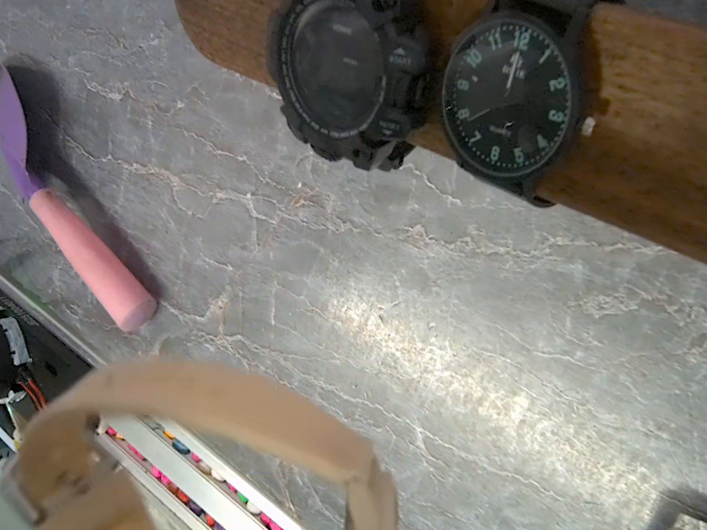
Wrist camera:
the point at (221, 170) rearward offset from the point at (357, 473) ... 9 inches
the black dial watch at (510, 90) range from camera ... 6 inches
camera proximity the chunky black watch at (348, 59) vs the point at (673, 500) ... the chunky black watch at (348, 59)
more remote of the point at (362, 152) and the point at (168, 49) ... the point at (168, 49)
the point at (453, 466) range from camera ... 11 inches
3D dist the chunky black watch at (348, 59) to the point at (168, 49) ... 8 inches
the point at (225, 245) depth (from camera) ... 13 inches
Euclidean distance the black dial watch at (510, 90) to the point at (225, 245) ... 8 inches
